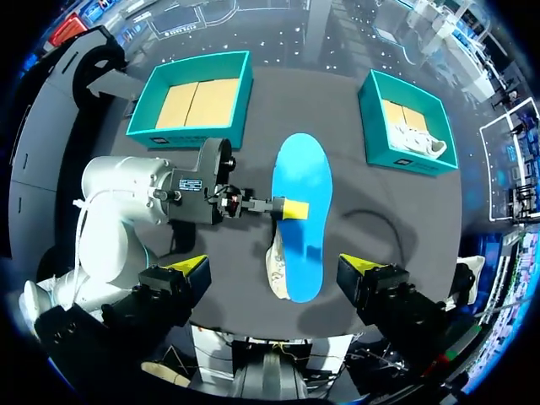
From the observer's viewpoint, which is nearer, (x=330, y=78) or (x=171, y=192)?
(x=171, y=192)

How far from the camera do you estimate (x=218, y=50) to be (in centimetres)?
48.8

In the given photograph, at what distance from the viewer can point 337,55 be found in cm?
47.2

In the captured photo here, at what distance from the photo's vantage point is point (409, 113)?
53.8 centimetres

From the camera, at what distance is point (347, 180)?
0.517 metres

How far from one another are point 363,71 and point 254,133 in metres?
0.507

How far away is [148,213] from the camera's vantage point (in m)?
0.191

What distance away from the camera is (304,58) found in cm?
51.8

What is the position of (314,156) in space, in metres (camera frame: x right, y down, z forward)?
(0.059, -0.056, 0.254)

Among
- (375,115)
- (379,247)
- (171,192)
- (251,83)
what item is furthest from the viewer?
(251,83)

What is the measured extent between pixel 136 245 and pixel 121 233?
0.111ft

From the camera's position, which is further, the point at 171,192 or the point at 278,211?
the point at 278,211

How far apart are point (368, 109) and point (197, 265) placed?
62.1 cm

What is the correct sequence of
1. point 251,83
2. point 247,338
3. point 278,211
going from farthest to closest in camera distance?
1. point 247,338
2. point 251,83
3. point 278,211

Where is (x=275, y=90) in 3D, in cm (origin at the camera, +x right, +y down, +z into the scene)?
(0.6, -36.6, 55.7)

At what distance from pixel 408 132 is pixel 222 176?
1.898 feet

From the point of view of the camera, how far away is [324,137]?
0.534 m

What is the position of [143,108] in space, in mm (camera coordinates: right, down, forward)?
(-454, -299, 444)

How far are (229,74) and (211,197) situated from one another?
1.870 ft

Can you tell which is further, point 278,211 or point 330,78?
point 330,78

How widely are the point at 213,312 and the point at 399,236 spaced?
0.674m

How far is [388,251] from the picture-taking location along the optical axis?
19.23 inches

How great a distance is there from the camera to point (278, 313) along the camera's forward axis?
0.468 m
